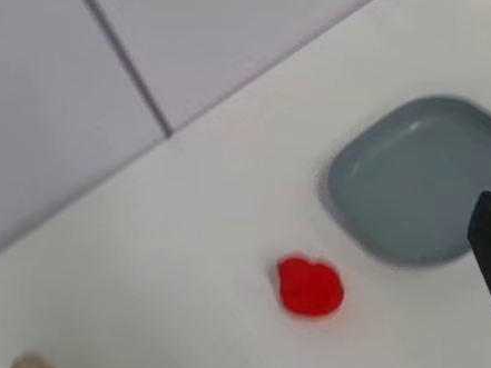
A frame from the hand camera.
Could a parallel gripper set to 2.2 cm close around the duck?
no
